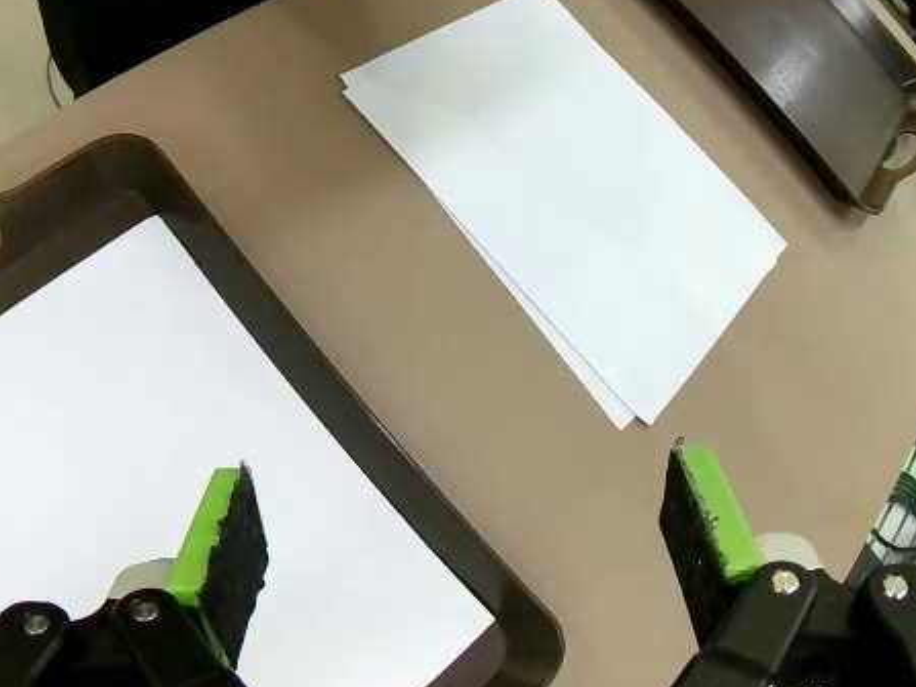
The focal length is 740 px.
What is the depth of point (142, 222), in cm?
40.5
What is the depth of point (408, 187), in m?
0.469
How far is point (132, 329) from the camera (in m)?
0.380
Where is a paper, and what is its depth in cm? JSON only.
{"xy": [636, 247], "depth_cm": 50.2}
